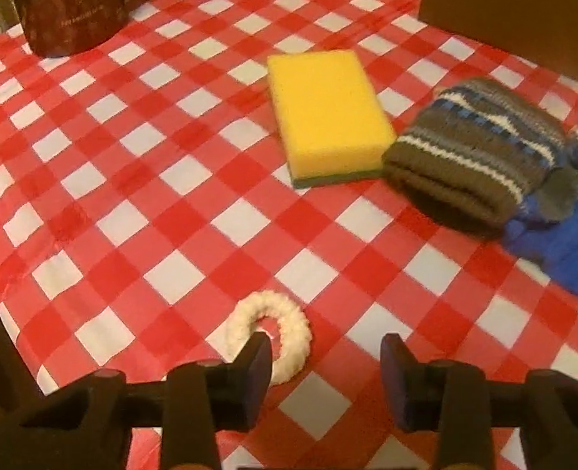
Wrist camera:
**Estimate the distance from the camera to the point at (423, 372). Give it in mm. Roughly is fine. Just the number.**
100

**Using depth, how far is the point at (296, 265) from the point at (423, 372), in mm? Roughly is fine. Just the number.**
174

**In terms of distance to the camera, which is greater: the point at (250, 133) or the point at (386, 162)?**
point at (250, 133)

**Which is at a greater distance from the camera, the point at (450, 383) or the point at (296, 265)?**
point at (296, 265)

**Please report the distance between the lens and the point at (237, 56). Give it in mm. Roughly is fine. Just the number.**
384

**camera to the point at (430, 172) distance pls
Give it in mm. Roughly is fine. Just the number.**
254

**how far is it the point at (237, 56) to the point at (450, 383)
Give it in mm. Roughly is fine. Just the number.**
357

